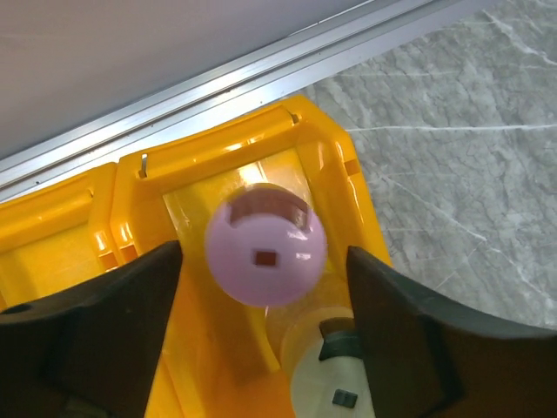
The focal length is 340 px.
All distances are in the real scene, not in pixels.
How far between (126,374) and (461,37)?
29.9 cm

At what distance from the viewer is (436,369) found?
0.064 m

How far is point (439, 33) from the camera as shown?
25.2 centimetres

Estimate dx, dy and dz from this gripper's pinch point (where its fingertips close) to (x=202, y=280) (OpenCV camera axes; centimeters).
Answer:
(-4.6, 3.0, 8.6)

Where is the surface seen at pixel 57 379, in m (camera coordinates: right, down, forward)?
(-0.044, 0.034, 0.068)

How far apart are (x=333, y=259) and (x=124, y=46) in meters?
0.185

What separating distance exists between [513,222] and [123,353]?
0.277 meters

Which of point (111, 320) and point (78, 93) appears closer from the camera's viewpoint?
point (111, 320)

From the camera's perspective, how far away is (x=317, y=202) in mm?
227

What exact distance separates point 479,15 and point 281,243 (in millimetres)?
253

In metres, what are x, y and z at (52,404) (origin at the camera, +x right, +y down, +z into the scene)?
(-0.047, 0.040, 0.071)

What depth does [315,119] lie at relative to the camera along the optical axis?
18.3 cm

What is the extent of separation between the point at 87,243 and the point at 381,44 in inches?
9.97

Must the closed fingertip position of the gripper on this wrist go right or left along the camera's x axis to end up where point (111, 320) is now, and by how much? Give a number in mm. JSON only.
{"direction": "left", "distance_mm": 37}

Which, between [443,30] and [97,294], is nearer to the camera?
[97,294]

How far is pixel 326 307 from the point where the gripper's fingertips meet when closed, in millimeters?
40

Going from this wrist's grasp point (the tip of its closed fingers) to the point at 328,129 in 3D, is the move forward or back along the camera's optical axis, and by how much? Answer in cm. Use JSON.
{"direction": "forward", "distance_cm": 2.4}

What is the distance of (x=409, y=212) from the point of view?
0.819 ft

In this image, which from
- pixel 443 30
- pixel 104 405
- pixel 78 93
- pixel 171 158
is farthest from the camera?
pixel 443 30

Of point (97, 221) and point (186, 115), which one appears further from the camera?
point (186, 115)

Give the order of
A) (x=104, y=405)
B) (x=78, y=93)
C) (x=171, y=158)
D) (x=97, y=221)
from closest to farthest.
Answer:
(x=104, y=405) < (x=97, y=221) < (x=171, y=158) < (x=78, y=93)

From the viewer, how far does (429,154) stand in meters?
0.251

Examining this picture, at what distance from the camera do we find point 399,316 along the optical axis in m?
0.085

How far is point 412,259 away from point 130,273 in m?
0.205

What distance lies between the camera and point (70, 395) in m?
0.073

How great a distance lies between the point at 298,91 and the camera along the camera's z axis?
0.247 meters

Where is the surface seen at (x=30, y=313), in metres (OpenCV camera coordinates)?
(-0.052, 0.022, 0.071)
